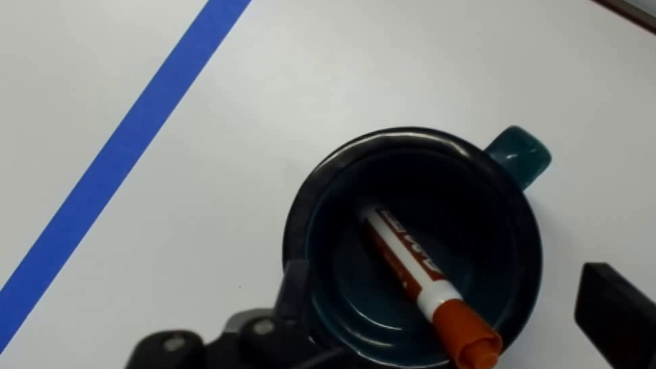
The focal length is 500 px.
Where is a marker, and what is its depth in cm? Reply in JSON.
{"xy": [471, 340], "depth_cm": 17.5}
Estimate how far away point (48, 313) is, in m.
0.296
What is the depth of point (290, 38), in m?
0.306
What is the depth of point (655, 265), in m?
0.274
